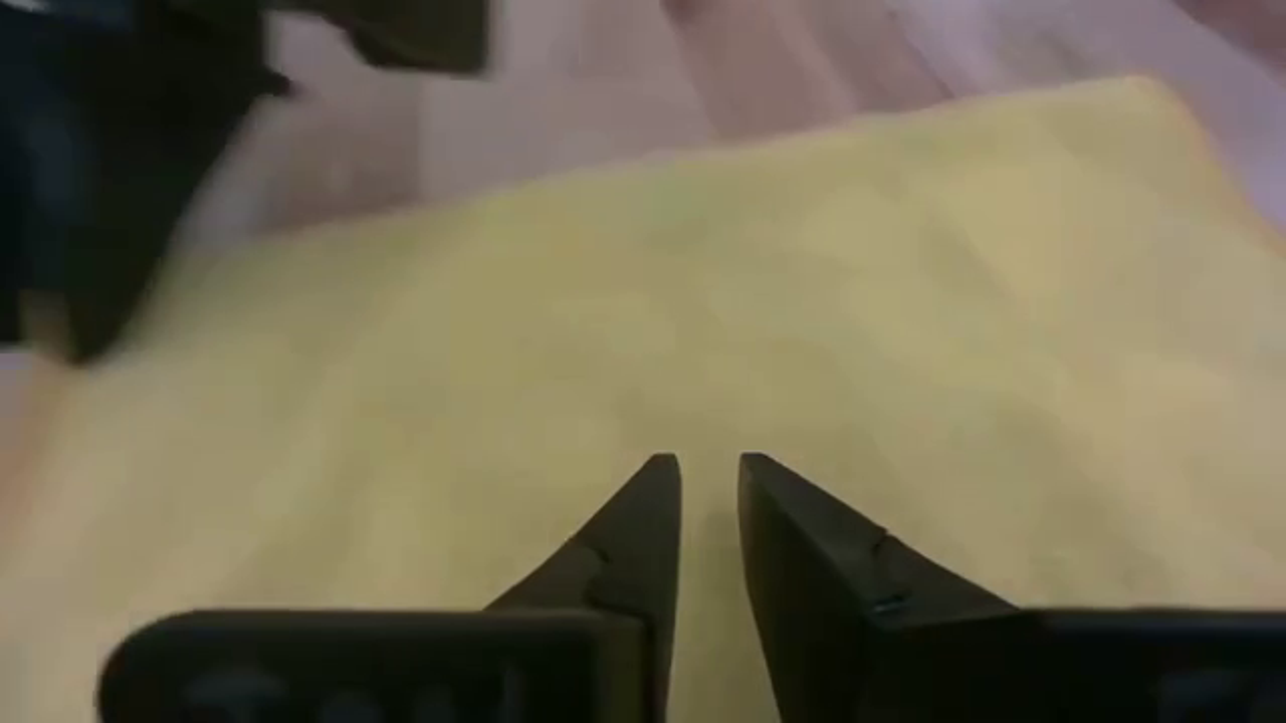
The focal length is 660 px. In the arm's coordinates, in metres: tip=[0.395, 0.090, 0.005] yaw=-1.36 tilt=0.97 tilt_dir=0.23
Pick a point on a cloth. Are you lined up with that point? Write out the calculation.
Cloth: at (708, 483)
Going straight down, the gripper lands at: (702, 522)
Offset right in the picture ≈ 0.002 m
Offset up in the picture ≈ 0.009 m
Picture right, in the arm's axes = (cos(yaw), sin(yaw)) = (cos(-1.36), sin(-1.36)) = (0.209, -0.978)
Picture up, in the arm's axes = (-sin(yaw), cos(yaw)) = (0.978, 0.209)
Move = offset right × picture right + offset up × picture up = 0.002 × (0.209, -0.978) + 0.009 × (0.978, 0.209) = (0.009, 0.000) m
Goal = tip + move = (0.395, 0.090) + (0.009, 0.000) = (0.404, 0.090) m
Length of the move = √(0.009² + 0.000²) = 0.009 m
Lined up (within 0.02 m)? 0.009 < 0.02, so yes
